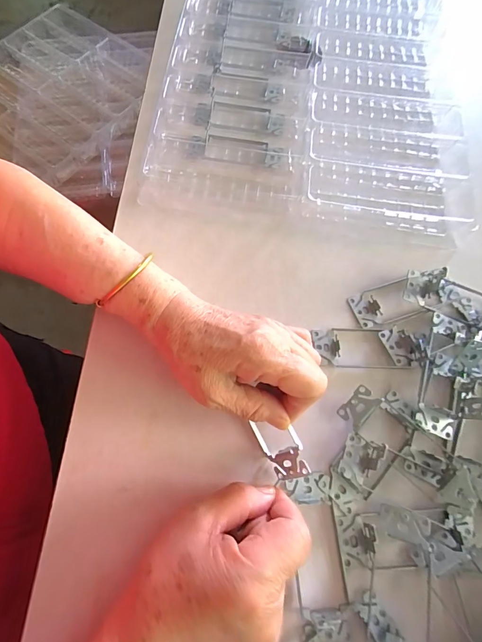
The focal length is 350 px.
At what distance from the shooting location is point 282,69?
43.4 centimetres

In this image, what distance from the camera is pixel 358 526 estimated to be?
0.960 feet

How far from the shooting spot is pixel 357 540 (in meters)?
0.29

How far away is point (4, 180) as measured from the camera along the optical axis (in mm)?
277

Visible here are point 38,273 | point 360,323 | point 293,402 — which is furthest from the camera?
point 360,323

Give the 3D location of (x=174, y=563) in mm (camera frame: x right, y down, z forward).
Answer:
(-42, 144, 216)

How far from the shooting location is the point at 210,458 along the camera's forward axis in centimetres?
29.3

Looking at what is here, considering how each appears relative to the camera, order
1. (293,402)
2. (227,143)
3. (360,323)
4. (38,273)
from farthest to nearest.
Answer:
(227,143), (360,323), (38,273), (293,402)

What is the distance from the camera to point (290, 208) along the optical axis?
369mm

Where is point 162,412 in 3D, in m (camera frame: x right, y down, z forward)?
(-0.070, 0.077, 0.299)

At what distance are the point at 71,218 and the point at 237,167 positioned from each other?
0.639ft

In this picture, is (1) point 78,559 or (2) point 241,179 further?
(2) point 241,179

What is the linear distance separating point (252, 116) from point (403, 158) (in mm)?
177

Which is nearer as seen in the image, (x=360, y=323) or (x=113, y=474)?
(x=113, y=474)

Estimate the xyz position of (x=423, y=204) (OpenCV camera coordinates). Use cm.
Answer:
(19.3, -12.8, 39.2)

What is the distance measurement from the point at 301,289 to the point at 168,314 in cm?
14.8

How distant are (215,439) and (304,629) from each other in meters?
0.14

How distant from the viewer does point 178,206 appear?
361 mm

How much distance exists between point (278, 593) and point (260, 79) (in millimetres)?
506

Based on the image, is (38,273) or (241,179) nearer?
(38,273)

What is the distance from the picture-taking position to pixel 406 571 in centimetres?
29.2

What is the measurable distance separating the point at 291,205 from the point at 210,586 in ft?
1.07

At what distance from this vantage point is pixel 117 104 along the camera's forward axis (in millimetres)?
641
